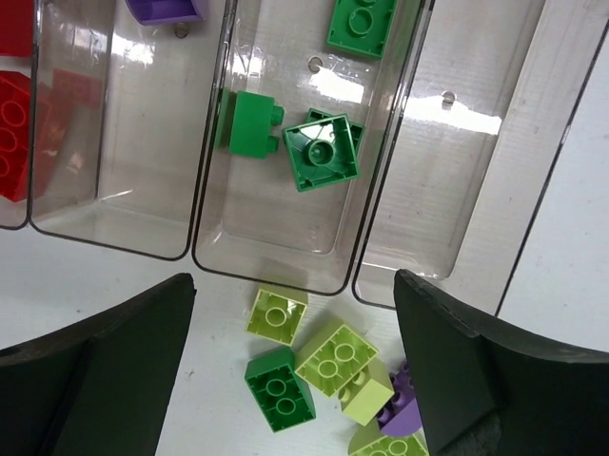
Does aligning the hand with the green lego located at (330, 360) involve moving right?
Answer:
yes
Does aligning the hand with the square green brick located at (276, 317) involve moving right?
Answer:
no
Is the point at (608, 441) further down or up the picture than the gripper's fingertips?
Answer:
down
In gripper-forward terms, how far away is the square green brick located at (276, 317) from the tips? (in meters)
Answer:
0.030m
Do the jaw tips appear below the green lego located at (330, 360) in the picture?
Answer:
no
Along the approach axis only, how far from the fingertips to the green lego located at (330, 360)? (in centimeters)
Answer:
1.0cm
